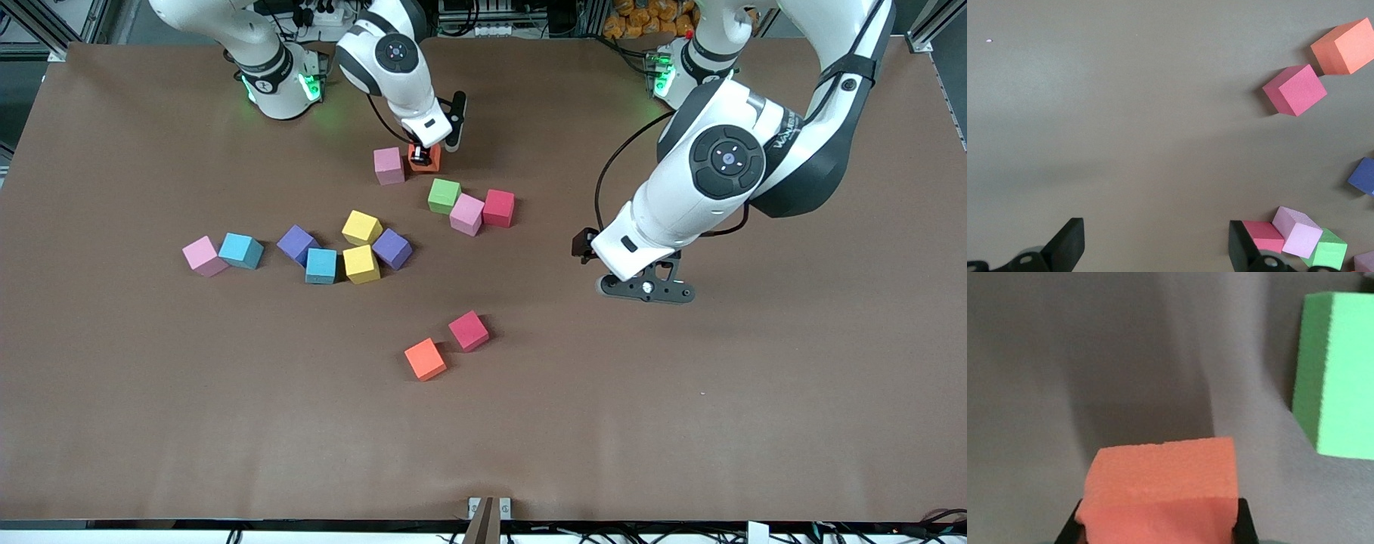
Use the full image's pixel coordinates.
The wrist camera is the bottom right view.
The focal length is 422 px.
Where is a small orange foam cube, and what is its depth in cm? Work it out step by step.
Position in the image: (1159, 521)
Endpoints: (1081, 530), (1232, 530)
Apparent span = 1232 − 1081 = 151 px
Real span ≈ 4.9 cm
Distance = focal length × real span ÷ apparent span = 422 × 4.9 ÷ 151 = 13.7 cm
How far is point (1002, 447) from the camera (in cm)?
23.6
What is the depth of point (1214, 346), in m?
0.214
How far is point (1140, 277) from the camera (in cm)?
21.5
